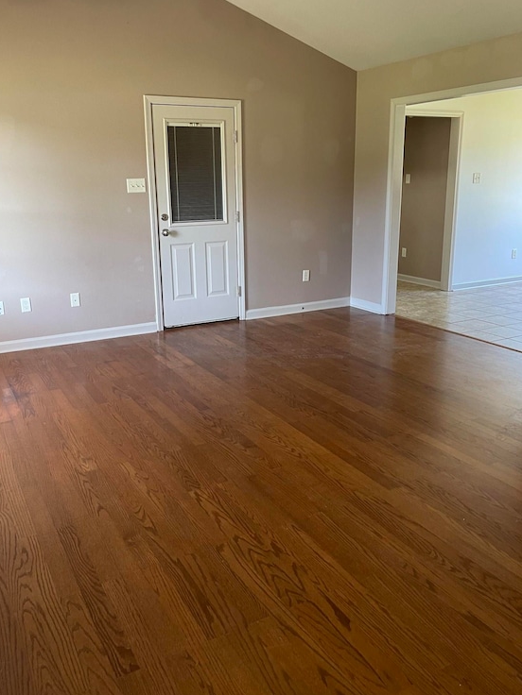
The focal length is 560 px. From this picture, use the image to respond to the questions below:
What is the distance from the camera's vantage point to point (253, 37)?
5212 millimetres

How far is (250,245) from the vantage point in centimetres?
570

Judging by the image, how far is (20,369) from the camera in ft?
14.4

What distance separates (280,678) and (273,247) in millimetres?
4655

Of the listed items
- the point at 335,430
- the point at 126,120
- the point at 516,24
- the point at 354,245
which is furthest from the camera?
the point at 354,245

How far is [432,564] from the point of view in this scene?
83.4 inches

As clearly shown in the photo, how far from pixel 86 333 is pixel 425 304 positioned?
3.87m

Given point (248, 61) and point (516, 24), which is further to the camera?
point (248, 61)

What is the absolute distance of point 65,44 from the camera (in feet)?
14.7

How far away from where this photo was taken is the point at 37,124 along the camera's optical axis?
451 centimetres

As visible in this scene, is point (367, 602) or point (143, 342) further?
point (143, 342)

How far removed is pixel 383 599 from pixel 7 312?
3991 mm

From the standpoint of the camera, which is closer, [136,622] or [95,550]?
[136,622]

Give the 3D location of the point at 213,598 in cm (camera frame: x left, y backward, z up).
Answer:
(17, -196, -87)

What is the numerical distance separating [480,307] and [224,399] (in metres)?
3.99

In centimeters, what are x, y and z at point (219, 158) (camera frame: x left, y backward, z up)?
(40, -537, 184)

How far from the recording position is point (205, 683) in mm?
1637

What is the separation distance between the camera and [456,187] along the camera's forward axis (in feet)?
23.1

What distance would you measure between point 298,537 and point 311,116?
15.3 feet

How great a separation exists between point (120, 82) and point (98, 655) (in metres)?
4.49

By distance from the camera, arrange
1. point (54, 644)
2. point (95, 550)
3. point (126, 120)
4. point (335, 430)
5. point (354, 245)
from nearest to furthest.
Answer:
point (54, 644) < point (95, 550) < point (335, 430) < point (126, 120) < point (354, 245)

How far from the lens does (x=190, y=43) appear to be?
4.97m

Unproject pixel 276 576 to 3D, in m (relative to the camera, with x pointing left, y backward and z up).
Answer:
(-0.06, -2.07, -0.84)
